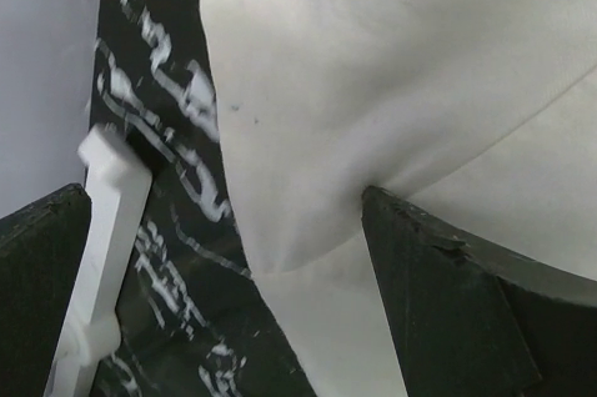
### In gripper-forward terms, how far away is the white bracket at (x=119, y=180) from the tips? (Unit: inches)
2 inches

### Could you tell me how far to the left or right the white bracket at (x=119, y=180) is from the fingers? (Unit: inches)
left by 2 inches

